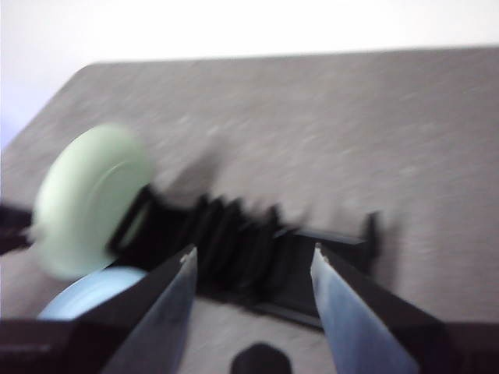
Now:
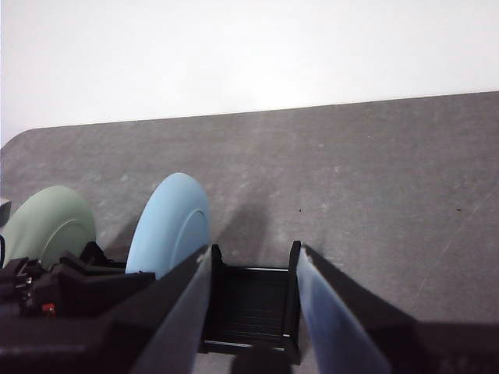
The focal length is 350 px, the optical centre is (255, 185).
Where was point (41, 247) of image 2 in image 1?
[90, 191]
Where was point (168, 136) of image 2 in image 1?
[231, 77]
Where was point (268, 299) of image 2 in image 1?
hidden
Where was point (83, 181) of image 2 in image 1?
[142, 120]
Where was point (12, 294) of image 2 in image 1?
moved
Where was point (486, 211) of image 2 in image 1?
out of view
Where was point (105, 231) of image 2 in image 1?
[161, 175]
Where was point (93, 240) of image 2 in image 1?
[148, 184]
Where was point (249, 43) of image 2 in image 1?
out of view
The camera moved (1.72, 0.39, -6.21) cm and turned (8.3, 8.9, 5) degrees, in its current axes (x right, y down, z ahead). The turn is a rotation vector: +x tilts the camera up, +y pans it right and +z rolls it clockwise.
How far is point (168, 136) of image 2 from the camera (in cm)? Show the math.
Match in image 1: (231, 77)
Lens distortion: small
Corrected for the turn = (231, 77) rotated by (-8.3, -8.9, -5) degrees = (170, 133)
Shift in y = 133 − 136 = -3 px, too small to triangulate
Depth ≈ 79.0 cm
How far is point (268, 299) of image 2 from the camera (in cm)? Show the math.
Match in image 1: hidden, so can't triangulate
Depth ≈ 46.2 cm
